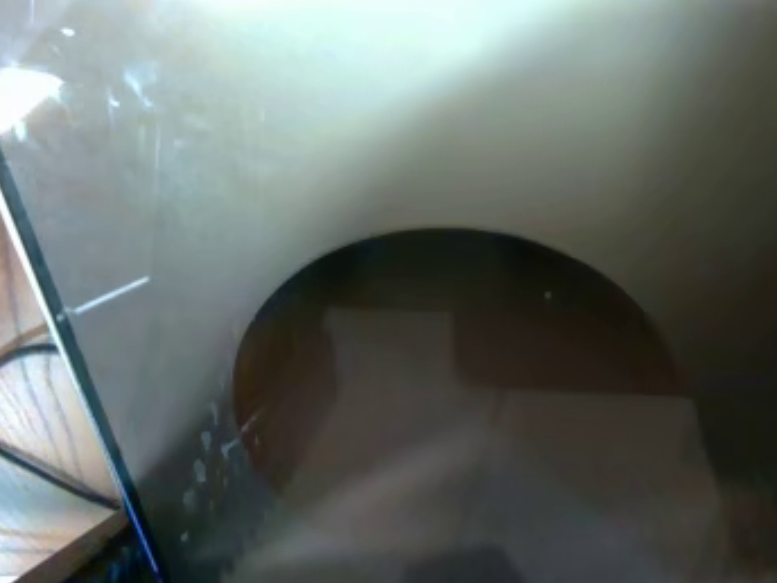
gap between jaw tips and the phone?
[a] 8.2 cm
[b] 5.3 cm
Answer: b
